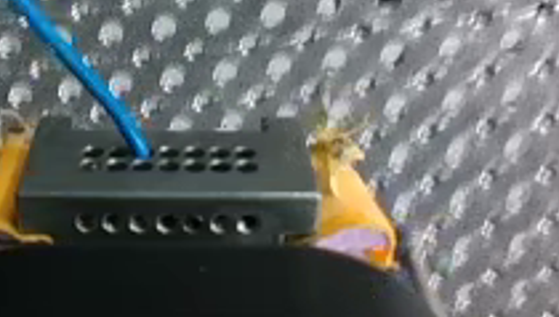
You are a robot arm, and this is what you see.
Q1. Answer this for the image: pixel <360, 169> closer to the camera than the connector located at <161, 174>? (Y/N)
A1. N

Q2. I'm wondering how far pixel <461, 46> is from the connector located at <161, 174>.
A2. My estimate is 20.0 cm.

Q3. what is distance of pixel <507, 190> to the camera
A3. The camera is 31.2 cm from pixel <507, 190>.

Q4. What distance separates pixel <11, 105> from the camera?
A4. It's about 30.0 cm away.

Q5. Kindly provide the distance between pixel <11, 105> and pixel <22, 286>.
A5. 23.6 cm or so.

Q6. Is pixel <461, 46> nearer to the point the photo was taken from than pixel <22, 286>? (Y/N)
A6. N

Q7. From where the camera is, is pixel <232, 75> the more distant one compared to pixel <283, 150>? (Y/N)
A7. Y

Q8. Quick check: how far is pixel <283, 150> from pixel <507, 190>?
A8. Just about 20.6 cm.

